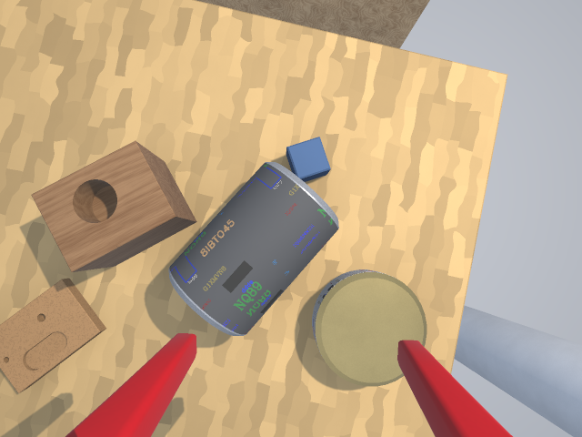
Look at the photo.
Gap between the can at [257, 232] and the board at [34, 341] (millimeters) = 79
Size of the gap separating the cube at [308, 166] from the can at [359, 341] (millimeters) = 83
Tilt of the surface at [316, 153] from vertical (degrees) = 90
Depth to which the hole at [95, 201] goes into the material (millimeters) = 26
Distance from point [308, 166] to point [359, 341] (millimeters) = 138
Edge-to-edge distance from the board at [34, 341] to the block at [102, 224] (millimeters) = 35
